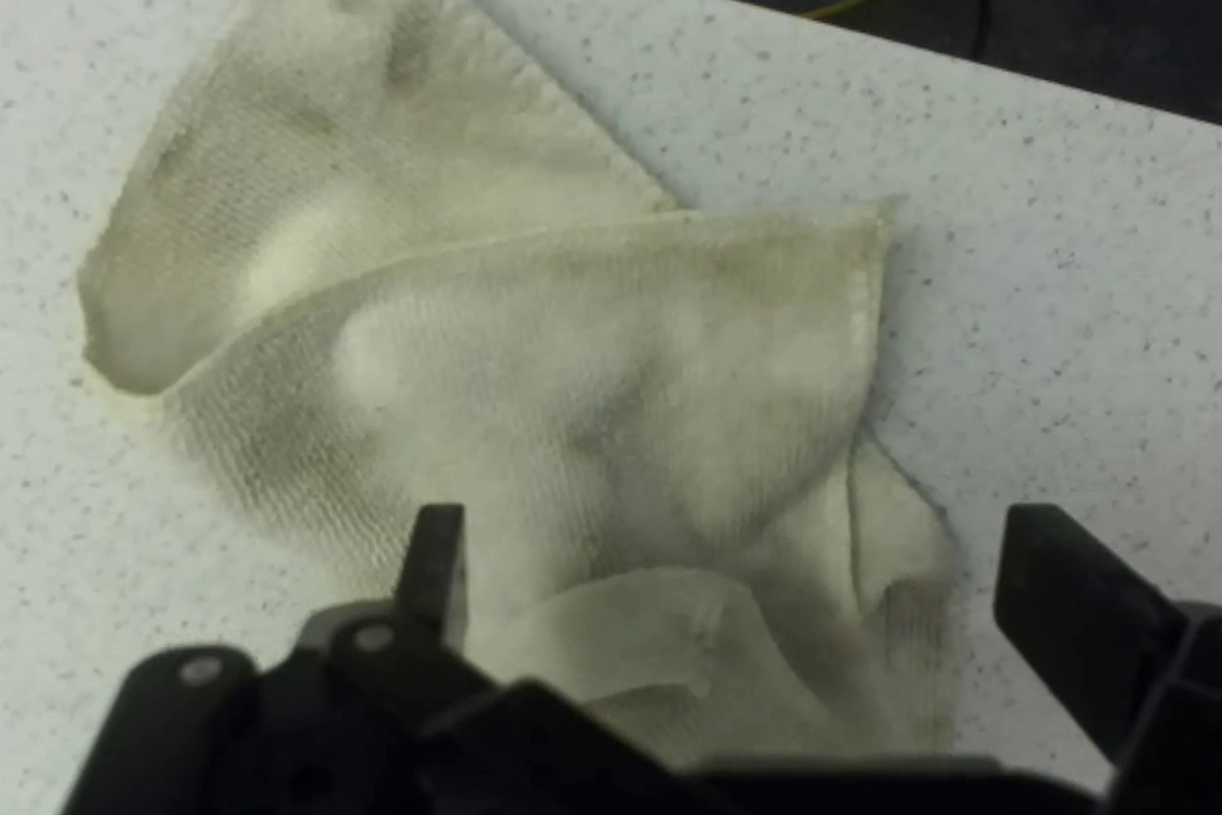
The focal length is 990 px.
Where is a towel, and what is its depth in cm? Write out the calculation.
Pixel: (532, 382)
Edge pixels: (146, 137), (953, 597)
Size in the image = sqrt((953 - 146)^2 + (597 - 137)^2) = 929 px
Actual size: about 21.0 cm
Distance from the camera = focal length * actual size / size in the image = 990 * 21.0 / 929 = 22.4 cm
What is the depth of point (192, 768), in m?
0.093
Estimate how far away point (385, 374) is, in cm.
21.3
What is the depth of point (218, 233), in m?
0.215
